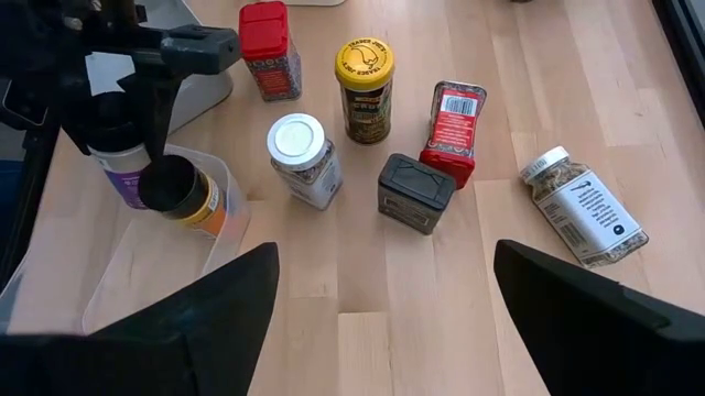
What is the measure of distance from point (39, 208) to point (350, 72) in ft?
1.239

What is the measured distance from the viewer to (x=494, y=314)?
0.322 m

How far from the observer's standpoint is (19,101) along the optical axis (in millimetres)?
384

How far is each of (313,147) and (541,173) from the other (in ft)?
0.688

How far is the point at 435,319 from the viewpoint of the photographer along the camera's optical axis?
1.063 feet

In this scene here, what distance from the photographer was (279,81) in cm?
38.0

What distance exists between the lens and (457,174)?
31.9 centimetres

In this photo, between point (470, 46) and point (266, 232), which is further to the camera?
point (470, 46)

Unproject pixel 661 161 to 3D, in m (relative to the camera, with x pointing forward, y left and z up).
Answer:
(0.358, -0.314, 0.037)

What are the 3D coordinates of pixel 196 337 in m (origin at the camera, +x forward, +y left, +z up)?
(0.061, 0.027, -0.024)

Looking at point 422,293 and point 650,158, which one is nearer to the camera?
point 422,293

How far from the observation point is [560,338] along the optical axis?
0.256ft

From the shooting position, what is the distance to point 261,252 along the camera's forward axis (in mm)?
96

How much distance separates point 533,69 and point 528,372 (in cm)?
31.7

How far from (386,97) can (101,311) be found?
0.342 meters

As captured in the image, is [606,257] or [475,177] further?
[475,177]

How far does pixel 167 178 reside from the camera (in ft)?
0.861

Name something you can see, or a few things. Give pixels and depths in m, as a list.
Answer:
- white-capped jar [581,204]: 0.306 m
- white-lidded jar [300,160]: 0.269 m
- black box [413,191]: 0.281 m
- yellow-lidded jar [364,88]: 0.293 m
- orange label [185,198]: 0.262 m
- red-lidded jar [267,50]: 0.337 m
